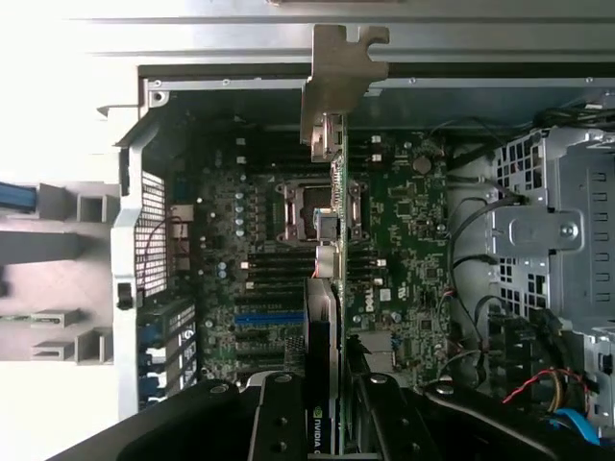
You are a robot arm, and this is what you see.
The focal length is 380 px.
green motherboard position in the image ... (404,221)
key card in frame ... NO.
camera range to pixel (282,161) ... 42.3 centimetres.
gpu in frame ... YES.
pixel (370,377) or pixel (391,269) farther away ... Pixel (391,269).
